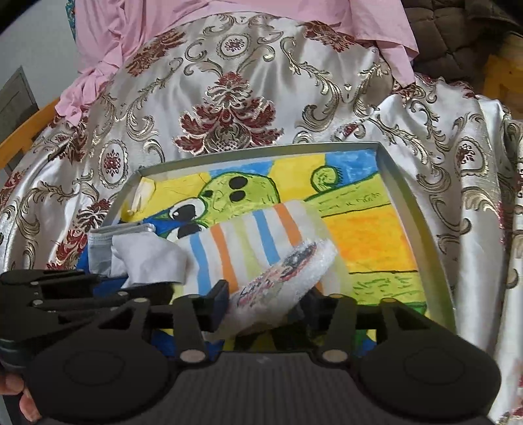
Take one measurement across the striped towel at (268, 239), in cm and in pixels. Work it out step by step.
True span ~ 13.1 cm
Endpoints: (186, 274), (320, 218)
Apparent span = sqrt((320 - 186)**2 + (274 - 218)**2) = 145 px
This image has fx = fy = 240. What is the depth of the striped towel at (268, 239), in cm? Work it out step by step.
Depth = focal length * true span / apparent span = 240 * 13.1 / 145 = 21.7 cm
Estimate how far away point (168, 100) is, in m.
0.335
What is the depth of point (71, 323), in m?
0.084
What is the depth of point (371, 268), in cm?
19.5
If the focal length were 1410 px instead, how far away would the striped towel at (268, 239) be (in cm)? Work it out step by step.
Depth = focal length * true span / apparent span = 1410 * 13.1 / 145 = 127.4 cm
